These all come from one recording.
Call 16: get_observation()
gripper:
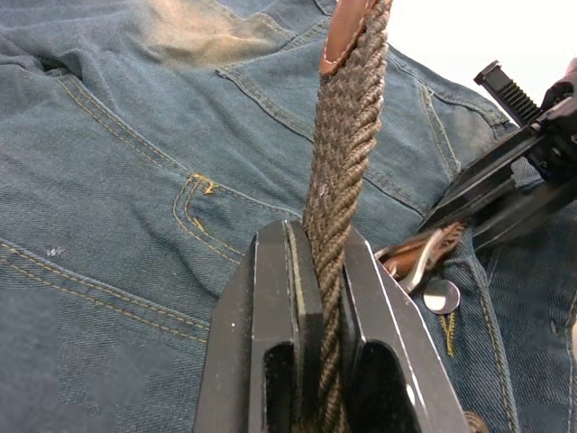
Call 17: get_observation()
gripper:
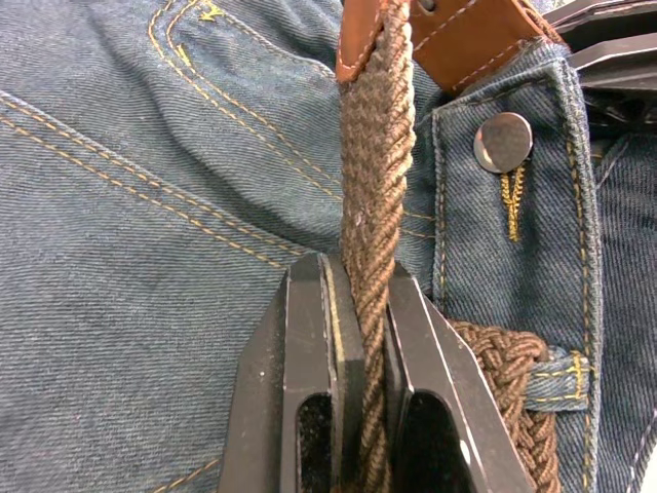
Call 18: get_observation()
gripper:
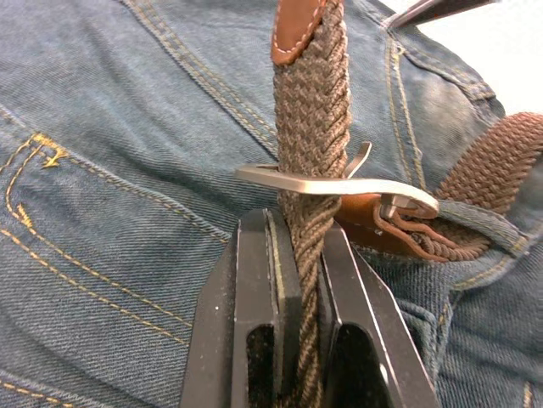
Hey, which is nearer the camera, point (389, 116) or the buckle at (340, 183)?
the buckle at (340, 183)

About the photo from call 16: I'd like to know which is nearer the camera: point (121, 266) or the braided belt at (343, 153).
the braided belt at (343, 153)

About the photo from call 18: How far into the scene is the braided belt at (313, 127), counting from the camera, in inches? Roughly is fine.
3 inches

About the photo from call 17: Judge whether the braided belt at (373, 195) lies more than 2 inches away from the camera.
yep

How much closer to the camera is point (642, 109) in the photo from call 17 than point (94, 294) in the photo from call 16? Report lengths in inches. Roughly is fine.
2 inches

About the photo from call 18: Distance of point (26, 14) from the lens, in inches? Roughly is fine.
7 inches

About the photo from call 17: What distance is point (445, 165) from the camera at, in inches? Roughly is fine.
5 inches

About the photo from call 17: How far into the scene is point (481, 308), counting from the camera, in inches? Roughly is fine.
4 inches

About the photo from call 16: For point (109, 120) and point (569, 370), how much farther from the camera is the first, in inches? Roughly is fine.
3 inches

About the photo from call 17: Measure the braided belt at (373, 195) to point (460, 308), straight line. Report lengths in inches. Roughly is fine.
2 inches

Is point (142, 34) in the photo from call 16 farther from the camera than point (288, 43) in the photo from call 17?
yep

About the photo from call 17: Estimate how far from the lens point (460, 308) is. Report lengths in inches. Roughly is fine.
4 inches

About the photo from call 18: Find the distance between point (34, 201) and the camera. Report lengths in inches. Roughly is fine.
5 inches

